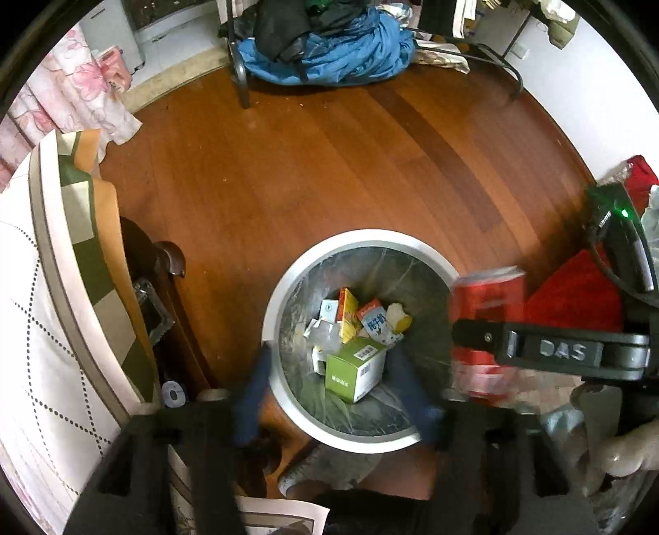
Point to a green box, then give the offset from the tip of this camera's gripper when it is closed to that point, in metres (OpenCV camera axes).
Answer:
(356, 371), offset (0.033, 0.091, 0.199)

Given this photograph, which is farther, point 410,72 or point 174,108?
point 410,72

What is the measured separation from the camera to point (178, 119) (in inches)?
23.54

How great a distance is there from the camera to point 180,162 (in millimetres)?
562

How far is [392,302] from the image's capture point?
41.2 centimetres

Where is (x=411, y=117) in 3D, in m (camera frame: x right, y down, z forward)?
(0.254, -0.523, 0.663)

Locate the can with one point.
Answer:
(488, 296)

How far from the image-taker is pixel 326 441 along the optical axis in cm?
21.9

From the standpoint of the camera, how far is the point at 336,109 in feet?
2.100

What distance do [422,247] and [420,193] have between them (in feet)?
1.290

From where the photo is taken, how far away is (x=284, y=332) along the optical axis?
0.878 feet

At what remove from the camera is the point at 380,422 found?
267 millimetres

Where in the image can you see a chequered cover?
(61, 288)

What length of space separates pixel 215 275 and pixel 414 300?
1.334 feet

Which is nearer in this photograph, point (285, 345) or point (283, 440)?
point (285, 345)

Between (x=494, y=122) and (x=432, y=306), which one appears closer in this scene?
(x=432, y=306)

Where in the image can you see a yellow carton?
[347, 314]

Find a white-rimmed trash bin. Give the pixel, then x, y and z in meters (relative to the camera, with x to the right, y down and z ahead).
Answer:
(272, 312), at (-0.059, 0.033, 0.243)

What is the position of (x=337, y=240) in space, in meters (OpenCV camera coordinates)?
(0.006, -0.040, 0.262)

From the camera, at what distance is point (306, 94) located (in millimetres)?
648

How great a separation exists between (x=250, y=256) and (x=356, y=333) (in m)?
0.277
